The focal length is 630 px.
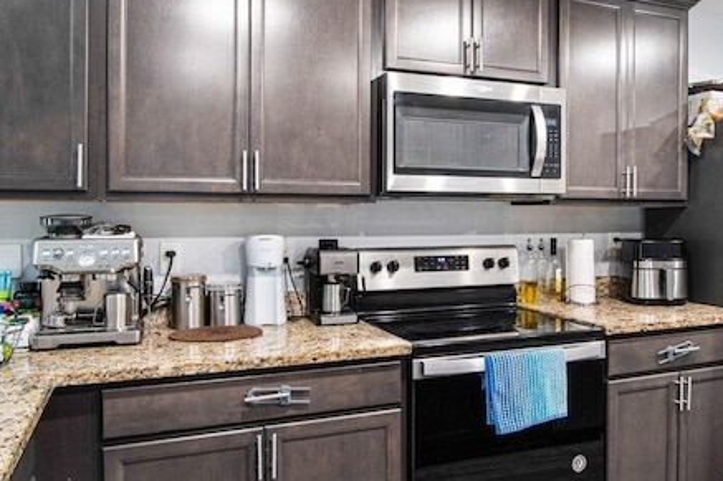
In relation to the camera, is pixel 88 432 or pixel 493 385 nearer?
pixel 88 432

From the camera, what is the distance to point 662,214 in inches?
120

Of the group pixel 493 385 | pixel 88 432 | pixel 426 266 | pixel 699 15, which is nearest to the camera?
pixel 88 432

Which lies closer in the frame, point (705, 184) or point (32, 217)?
point (32, 217)

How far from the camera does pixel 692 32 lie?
10.7 ft

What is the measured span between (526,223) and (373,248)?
86 centimetres

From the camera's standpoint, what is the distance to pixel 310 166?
224 centimetres

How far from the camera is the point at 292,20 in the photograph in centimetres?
220

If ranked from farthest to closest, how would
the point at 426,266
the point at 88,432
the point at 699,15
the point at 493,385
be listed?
the point at 699,15
the point at 426,266
the point at 493,385
the point at 88,432

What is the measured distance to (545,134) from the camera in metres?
2.41

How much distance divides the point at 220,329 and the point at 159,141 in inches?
26.3

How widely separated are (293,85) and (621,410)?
5.59 feet

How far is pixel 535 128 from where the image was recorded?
7.93 feet

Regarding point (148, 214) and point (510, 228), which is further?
point (510, 228)

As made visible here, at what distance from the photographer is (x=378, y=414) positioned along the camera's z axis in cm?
200

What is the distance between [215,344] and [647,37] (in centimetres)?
224

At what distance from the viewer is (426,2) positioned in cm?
236

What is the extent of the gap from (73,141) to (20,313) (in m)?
0.61

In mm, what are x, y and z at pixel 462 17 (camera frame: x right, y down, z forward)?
(391, -863, 2407)

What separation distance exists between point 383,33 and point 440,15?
9.7 inches

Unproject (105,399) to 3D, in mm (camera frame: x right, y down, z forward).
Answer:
(-687, 427, 1755)

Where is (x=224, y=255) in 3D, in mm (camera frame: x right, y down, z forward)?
(-527, 56, 2481)

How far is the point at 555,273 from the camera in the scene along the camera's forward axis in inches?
117
